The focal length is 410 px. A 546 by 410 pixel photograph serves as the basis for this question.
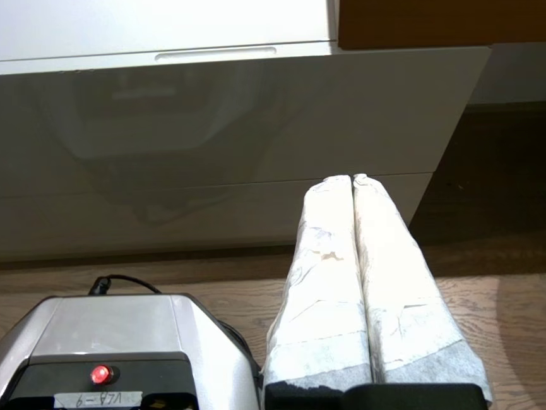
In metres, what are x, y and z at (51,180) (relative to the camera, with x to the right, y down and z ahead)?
(-0.322, -0.035, 0.631)

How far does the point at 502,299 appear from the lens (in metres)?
0.82

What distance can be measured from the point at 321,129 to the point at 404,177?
18.8 cm

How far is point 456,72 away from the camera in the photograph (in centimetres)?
42.6

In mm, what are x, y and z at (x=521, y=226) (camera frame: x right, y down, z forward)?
(576, 50, 884)

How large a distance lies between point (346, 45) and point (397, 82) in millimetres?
81

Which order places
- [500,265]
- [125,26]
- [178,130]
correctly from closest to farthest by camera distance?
1. [125,26]
2. [178,130]
3. [500,265]

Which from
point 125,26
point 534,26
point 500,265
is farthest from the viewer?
point 500,265

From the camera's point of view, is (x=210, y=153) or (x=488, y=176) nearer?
(x=210, y=153)

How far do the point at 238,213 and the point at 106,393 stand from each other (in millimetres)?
345

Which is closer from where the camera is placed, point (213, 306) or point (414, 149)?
point (414, 149)

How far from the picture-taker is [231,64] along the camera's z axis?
0.42 m

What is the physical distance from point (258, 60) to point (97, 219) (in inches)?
18.94

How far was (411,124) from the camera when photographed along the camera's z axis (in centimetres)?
50.8

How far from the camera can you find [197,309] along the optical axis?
0.66 meters

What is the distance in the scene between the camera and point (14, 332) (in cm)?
68.1

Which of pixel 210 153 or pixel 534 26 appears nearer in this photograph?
pixel 534 26

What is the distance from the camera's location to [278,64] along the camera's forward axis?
0.42 m

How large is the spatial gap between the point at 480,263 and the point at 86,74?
819 mm

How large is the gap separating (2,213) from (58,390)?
31.2 centimetres

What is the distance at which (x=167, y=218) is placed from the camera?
761 millimetres

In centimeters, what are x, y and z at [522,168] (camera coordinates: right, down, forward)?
(61.9, -9.0, 94.7)

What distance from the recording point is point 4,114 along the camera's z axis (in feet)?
1.64
